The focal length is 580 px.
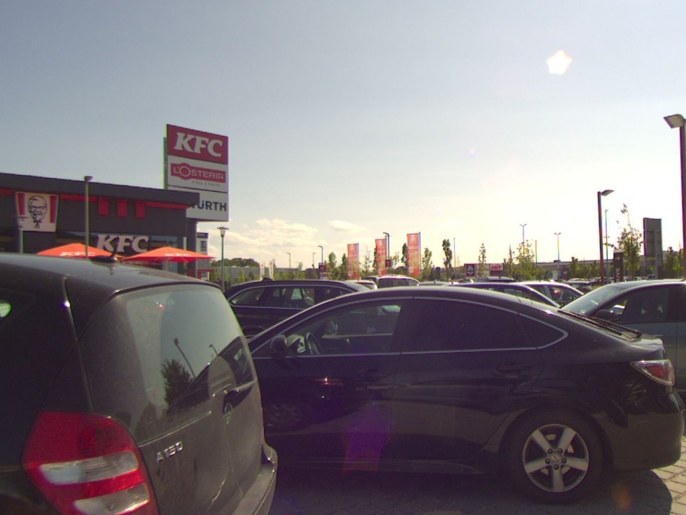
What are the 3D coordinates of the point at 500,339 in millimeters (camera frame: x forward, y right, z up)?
(4119, 1149, -574)

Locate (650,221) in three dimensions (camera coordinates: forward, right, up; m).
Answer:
(41.80, 23.11, 2.64)

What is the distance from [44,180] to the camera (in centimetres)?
3166

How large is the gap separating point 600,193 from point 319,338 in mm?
28682

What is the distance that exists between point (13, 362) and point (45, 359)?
0.47 ft

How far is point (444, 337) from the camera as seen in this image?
5438mm

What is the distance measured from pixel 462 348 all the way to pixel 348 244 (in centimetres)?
6602

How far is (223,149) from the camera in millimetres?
75103

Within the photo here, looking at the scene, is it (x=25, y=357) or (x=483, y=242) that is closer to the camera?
(x=25, y=357)

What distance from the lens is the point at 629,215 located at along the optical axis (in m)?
35.9

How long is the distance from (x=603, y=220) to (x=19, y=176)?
30295mm

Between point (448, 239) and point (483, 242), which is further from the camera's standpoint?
point (448, 239)

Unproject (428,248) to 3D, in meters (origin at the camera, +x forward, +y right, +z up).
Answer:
(53.90, 8.15, 0.83)

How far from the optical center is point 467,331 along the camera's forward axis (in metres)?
5.37

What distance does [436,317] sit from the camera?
5146 mm

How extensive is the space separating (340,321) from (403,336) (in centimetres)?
88

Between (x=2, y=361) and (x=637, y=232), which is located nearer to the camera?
(x=2, y=361)

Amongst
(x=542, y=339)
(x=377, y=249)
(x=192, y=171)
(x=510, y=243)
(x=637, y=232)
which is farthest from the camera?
(x=192, y=171)

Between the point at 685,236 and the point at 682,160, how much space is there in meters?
2.14

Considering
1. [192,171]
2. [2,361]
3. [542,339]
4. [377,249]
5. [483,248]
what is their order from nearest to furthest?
[2,361] < [542,339] < [483,248] < [377,249] < [192,171]

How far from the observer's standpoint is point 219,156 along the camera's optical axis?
74.7 m

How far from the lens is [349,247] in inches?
2815

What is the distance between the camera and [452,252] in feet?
218
